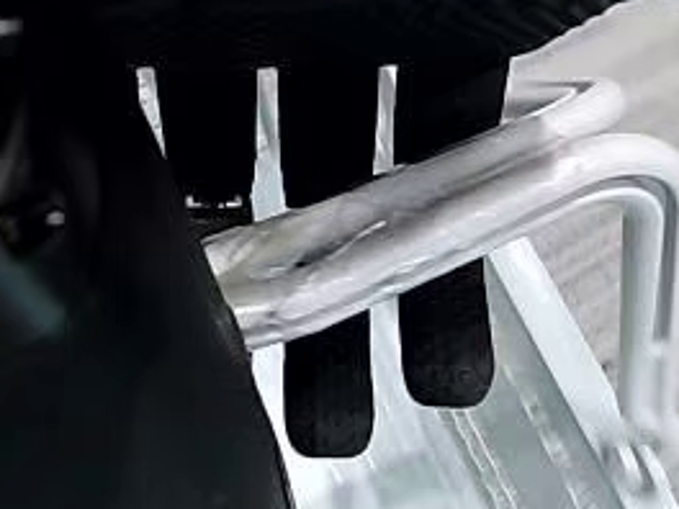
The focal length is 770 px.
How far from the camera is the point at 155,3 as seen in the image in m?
0.061

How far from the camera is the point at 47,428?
6.0cm

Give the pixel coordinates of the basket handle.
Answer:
(479, 222)

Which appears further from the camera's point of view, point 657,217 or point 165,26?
point 657,217

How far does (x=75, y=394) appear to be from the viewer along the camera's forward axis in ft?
0.197

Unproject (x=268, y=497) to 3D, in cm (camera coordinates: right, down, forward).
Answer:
(-0.8, 2.6, 8.1)

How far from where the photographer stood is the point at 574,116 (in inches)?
4.48

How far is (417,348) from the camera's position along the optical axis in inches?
5.27

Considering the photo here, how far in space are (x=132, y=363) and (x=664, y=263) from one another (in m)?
0.150

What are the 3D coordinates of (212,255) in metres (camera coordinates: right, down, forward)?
(-0.017, 0.000, 0.104)

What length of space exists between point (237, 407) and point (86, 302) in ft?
0.073

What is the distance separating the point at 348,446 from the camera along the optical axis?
5.42 inches

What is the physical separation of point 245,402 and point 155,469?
0.037 feet

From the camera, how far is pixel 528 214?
0.112 meters

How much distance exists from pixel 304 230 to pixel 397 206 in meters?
0.013

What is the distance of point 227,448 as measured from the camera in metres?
0.073
